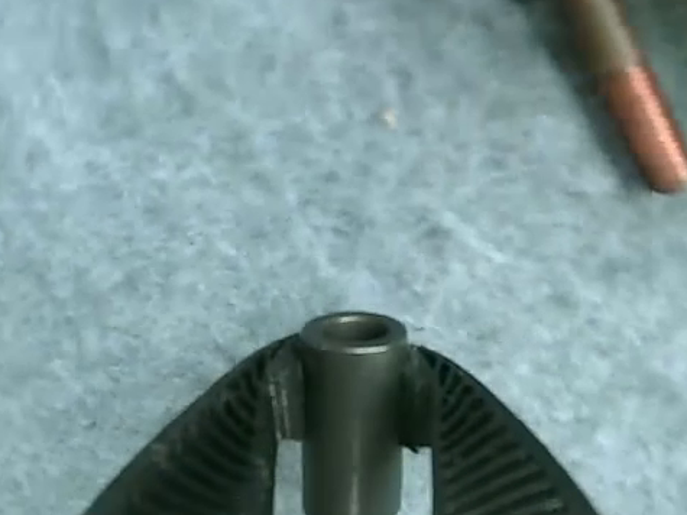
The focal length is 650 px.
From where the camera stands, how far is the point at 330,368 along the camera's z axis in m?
0.112

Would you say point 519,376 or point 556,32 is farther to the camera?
point 519,376

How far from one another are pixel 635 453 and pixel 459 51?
9.6 cm

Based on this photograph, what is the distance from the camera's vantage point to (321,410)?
0.115m

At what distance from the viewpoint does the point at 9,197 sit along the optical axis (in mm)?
136

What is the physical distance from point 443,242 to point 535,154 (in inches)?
1.01

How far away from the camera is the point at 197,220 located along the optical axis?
135 mm

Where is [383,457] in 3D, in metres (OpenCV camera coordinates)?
(0.007, 0.035, 0.117)

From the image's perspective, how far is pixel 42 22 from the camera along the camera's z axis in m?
0.126

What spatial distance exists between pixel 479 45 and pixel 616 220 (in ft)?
0.149

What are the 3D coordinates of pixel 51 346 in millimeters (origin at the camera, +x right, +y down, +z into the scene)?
(-62, 19, 145)

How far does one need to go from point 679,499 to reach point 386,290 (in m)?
0.084

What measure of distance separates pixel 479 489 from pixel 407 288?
55 millimetres

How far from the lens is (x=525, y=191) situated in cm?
12.9

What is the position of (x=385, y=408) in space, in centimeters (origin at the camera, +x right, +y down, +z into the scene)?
(0.7, 2.6, 11.5)

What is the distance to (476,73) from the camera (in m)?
0.123

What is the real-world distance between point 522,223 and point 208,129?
6.6 cm

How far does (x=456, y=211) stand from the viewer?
0.431 ft

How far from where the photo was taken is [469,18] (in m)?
0.121

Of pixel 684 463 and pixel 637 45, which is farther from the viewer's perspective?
pixel 684 463
